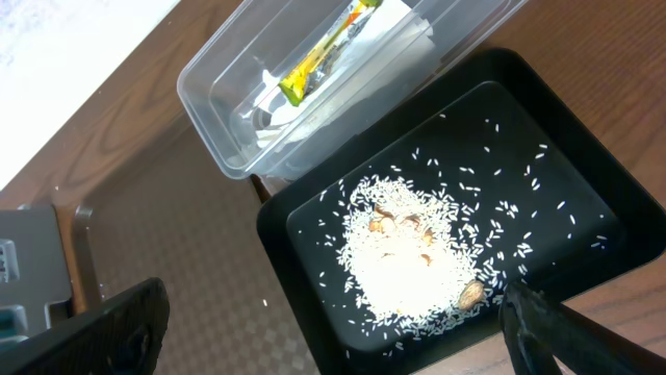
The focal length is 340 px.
The black tray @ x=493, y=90 is located 27.9 centimeters from the end effector's fingertips.
